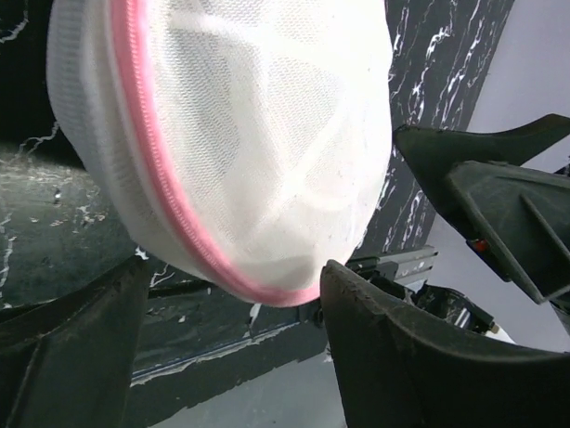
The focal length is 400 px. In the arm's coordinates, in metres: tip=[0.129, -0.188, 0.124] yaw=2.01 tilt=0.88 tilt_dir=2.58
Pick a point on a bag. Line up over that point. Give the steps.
Bag: pixel (220, 87)
Going straight down, the gripper lands at: (232, 266)
Offset right in the image ≈ -0.008 m
Offset up in the image ≈ 0.066 m
Image right, in the arm's axes = (cos(yaw), sin(yaw)) = (cos(2.01), sin(2.01)) = (-0.425, 0.905)
Image up, in the arm's axes = (-sin(yaw), cos(yaw)) = (-0.905, -0.425)
Move = offset right × image right + offset up × image up = -0.008 × (-0.425, 0.905) + 0.066 × (-0.905, -0.425) = (-0.056, -0.035) m
New position = tip + move = (0.129, -0.188) + (-0.056, -0.035) = (0.073, -0.223) m
Length of the move = √((-0.056)² + (-0.035)²) = 0.066 m
Already lined up (within 0.02 m)? 0.066 ≥ 0.02, so no
